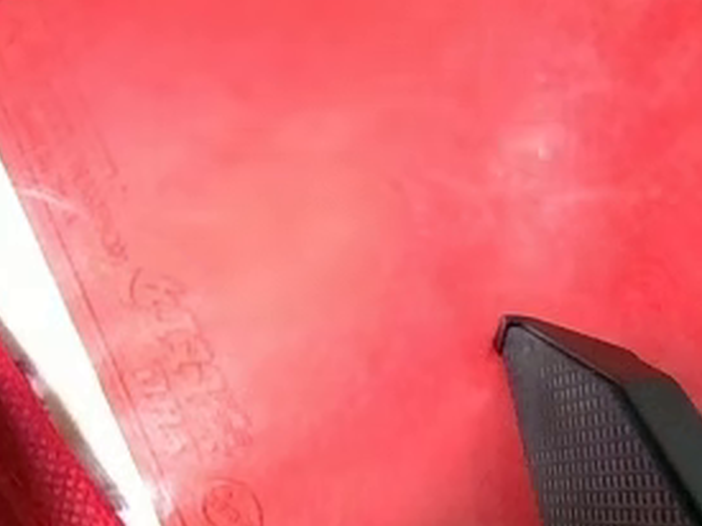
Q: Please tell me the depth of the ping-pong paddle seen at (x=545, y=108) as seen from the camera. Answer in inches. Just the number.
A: 6
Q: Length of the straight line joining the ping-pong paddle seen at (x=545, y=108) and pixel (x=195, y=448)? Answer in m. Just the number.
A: 0.07
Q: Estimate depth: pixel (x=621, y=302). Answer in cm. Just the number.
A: 14
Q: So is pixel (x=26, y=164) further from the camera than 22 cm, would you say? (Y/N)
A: N
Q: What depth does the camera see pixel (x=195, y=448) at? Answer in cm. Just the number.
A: 13
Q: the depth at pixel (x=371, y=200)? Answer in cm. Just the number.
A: 13
